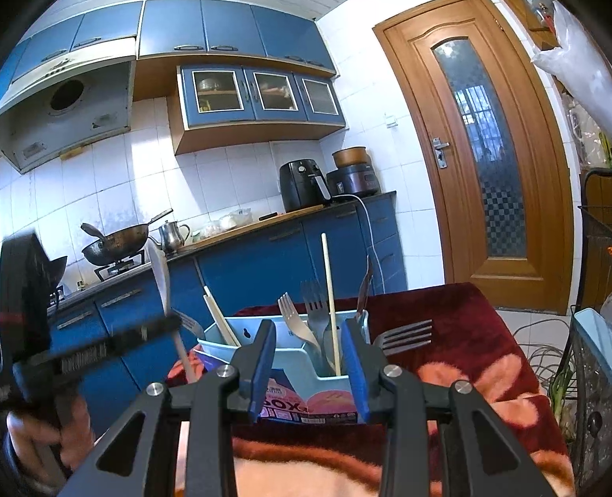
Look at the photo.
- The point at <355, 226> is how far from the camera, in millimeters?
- It's roughly 1244 mm from the lens.
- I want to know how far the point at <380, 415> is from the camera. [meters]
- The camera is 0.063 m from the point at <380, 415>.
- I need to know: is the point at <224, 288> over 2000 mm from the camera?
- no
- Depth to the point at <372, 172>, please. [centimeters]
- 143.3 cm from the camera.
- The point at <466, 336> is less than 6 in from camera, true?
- no
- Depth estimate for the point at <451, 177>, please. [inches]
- Its depth is about 45.4 in.
